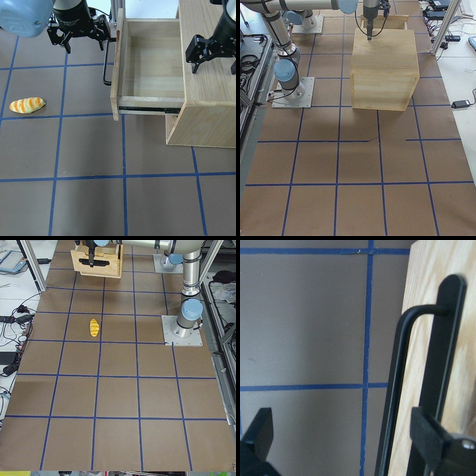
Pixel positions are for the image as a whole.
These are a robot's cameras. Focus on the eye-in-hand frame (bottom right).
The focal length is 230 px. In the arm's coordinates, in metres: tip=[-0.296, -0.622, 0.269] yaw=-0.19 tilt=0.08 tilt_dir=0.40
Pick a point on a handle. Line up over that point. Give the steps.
Handle: at (439, 362)
Going straight down, the gripper lands at: (324, 355)
Gap right in the image: about 0.081 m
Gap up in the image: about 0.029 m (measured parallel to the ground, though from here the point appears below the landing spot)
Image right, in the arm's axes = (cos(yaw), sin(yaw)) = (cos(-0.19), sin(-0.19)) = (0.982, -0.189)
Image up, in the arm's axes = (-sin(yaw), cos(yaw)) = (0.189, 0.982)
Move = gap right * image right + gap up * image up = 0.081 * (0.982, -0.189) + 0.029 * (0.189, 0.982) = (0.085, 0.013) m
Target = tip + move = (-0.296, -0.622) + (0.085, 0.013) = (-0.211, -0.609) m
Distance to move = sqrt(0.085^2 + 0.013^2) = 0.086 m
Already lined up (within 0.02 m)? 0.086 >= 0.02, so no
